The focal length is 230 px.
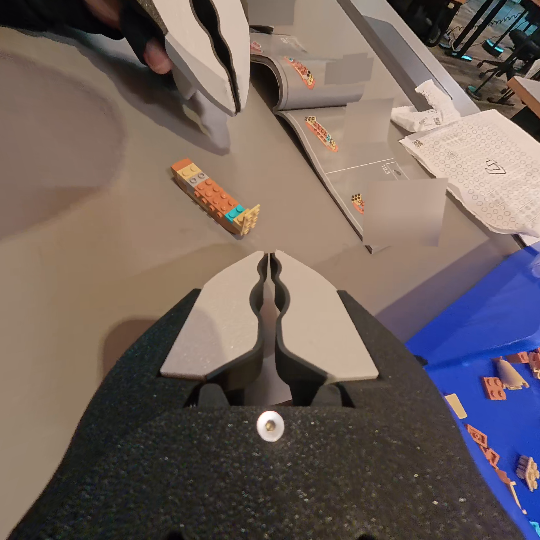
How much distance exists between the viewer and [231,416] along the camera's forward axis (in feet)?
0.168

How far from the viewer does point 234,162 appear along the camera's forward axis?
0.211 metres

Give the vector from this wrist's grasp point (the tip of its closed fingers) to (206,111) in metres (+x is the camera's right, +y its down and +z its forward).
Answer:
(-0.064, -0.150, 0.084)

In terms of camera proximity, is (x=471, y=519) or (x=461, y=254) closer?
(x=471, y=519)

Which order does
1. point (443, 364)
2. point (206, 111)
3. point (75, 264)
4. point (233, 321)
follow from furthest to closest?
point (206, 111) > point (75, 264) > point (443, 364) > point (233, 321)

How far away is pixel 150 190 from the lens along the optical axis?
6.93 inches

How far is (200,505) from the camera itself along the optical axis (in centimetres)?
3.9

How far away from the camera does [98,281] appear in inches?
5.54

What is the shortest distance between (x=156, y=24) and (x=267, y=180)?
12.0 cm

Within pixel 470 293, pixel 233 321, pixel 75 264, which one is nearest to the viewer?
pixel 233 321

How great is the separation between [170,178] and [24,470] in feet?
0.616

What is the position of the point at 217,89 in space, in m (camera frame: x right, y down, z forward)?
(-0.037, -0.126, 0.158)

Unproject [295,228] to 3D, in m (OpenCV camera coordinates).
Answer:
(0.022, -0.036, 0.200)

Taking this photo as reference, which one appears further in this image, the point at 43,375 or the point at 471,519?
the point at 43,375

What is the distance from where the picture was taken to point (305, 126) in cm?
24.3

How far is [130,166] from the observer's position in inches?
7.07

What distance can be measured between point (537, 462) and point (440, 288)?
140mm

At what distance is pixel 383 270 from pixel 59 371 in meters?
0.238

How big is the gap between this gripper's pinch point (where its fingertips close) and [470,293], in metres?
0.197

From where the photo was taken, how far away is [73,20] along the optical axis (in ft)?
0.654

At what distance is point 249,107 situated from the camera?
250mm

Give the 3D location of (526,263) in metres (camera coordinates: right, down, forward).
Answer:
(0.226, -0.006, 0.200)

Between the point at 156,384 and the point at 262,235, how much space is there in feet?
0.465

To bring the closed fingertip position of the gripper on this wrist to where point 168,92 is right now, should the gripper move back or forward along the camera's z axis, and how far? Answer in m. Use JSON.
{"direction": "forward", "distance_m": 0.081}

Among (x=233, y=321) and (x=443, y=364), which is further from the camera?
(x=443, y=364)

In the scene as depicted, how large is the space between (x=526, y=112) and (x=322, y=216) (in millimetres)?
1670

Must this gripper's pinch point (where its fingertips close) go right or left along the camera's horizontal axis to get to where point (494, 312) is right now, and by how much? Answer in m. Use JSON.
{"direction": "right", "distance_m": 0.125}
